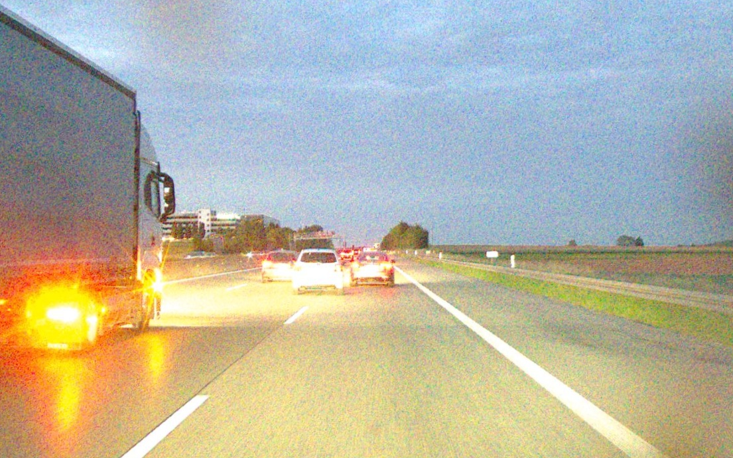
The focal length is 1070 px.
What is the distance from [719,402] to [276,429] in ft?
15.2

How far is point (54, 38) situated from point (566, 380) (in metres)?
7.54

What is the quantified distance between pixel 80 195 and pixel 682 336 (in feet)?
35.4

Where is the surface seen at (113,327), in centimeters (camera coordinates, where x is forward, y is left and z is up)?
(1744, 408, -153)

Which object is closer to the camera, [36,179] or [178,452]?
[178,452]

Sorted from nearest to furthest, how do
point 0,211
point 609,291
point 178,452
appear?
1. point 178,452
2. point 0,211
3. point 609,291

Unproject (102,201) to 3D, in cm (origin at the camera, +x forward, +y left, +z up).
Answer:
(1618, 395, 39)

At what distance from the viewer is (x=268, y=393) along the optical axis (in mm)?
11230

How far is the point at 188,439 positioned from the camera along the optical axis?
8.59 m

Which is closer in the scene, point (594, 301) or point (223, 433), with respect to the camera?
point (223, 433)

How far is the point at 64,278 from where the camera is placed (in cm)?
1414

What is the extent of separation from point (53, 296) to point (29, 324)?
599mm

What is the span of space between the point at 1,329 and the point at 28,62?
3.01m

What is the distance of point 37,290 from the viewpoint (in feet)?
43.7

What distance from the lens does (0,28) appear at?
11.9 m

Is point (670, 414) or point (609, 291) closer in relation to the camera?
point (670, 414)

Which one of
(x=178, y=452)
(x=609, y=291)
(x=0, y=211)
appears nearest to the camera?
(x=178, y=452)

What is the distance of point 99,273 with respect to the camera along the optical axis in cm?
1601

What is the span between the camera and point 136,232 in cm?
1836

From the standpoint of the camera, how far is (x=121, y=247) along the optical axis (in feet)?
56.4

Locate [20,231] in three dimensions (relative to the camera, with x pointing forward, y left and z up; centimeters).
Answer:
(1261, 403, -3)

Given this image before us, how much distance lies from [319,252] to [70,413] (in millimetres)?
25191

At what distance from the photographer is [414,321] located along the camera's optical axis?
914 inches
